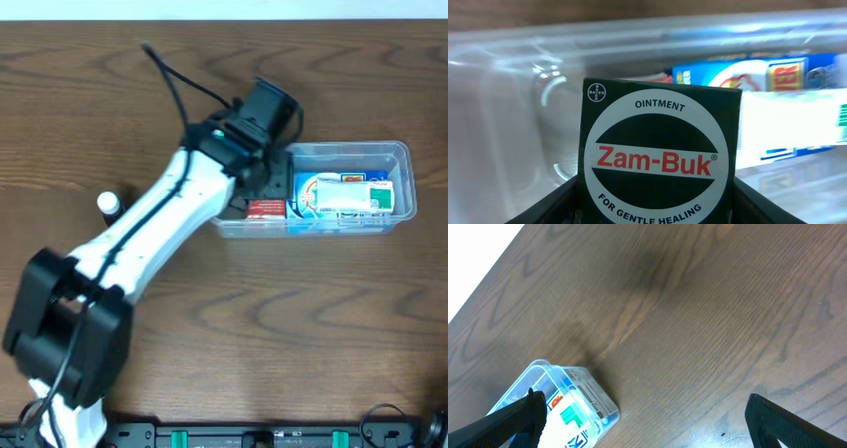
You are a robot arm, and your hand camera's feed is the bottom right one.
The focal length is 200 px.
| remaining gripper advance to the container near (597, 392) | 175 millimeters. |
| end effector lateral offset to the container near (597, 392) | 75 millimeters left. |
